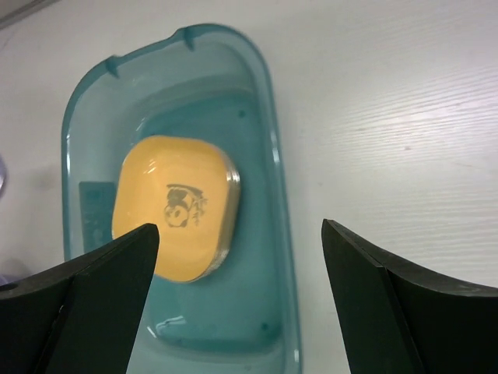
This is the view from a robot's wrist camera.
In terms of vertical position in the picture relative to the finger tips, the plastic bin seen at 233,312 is further down.
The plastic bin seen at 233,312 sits 22 centimeters from the gripper's fingertips.
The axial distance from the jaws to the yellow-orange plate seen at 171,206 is 13 centimeters.
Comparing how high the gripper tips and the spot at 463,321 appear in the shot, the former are higher.
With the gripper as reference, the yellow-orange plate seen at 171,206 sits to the left.
